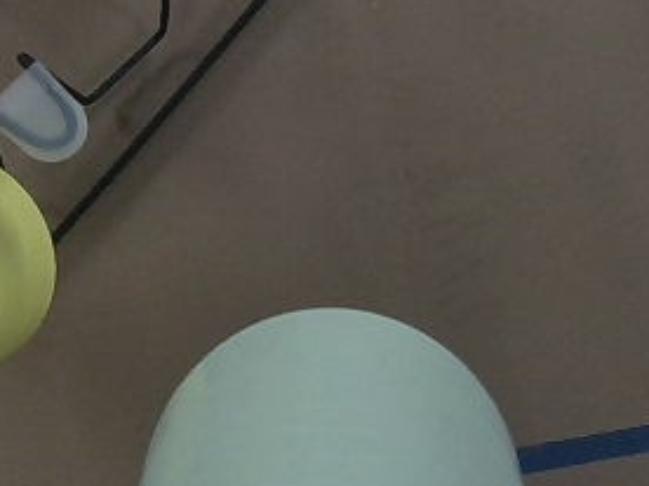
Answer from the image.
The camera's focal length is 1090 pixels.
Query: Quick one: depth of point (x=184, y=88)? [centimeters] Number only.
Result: 43.8
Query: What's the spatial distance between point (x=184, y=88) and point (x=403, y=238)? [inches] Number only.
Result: 4.2
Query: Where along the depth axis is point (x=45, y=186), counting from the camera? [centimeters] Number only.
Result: 43.0
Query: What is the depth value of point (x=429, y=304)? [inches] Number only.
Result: 17.3
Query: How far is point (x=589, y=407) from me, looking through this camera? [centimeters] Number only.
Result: 44.0
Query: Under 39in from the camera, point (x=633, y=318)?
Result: yes
